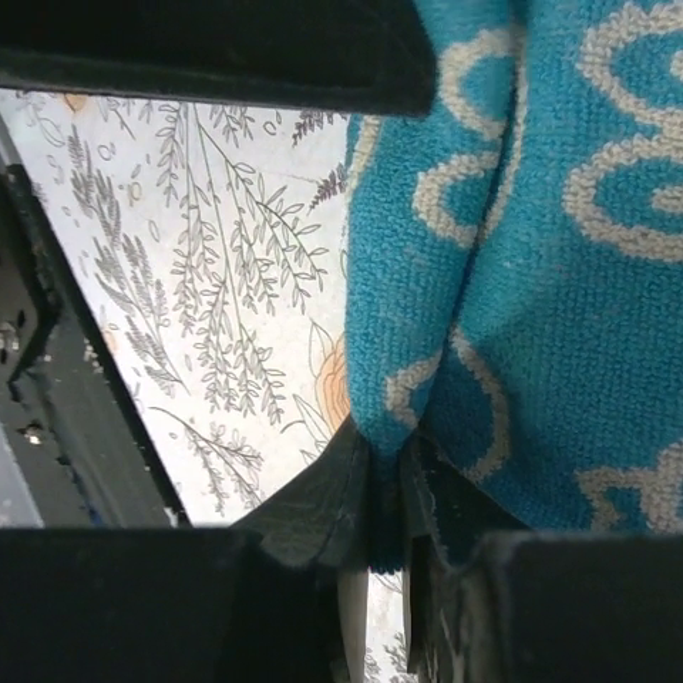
The straight-line distance between the gripper tips and the cloth located at (666, 290) is 7.2 cm.
